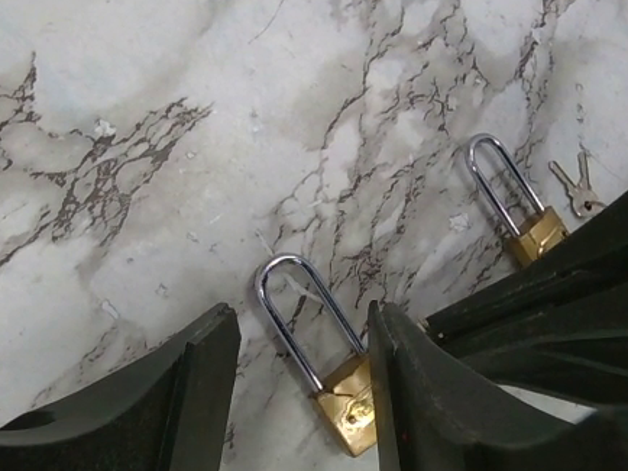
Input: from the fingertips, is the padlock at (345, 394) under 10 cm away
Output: yes
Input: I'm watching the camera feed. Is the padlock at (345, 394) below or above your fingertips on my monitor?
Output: below
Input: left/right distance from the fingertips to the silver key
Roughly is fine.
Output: 14 cm right
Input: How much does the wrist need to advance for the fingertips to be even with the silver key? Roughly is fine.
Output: approx. 11 cm
